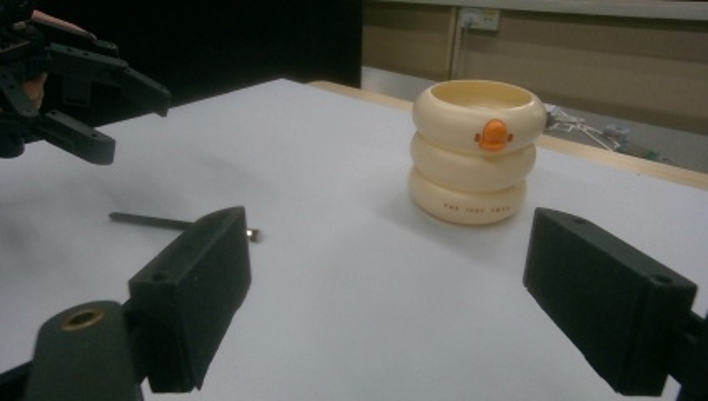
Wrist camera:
- Camera-to-brush seen at (x=154, y=221) range?
- 12.8 inches.
- I'm checking: the cream ringed cup seen at (x=475, y=151) further than 6 inches from the camera? Answer yes or no.
- Yes.
- Quick one: depth of the spot at (x=528, y=371)?
- 7.9 inches.
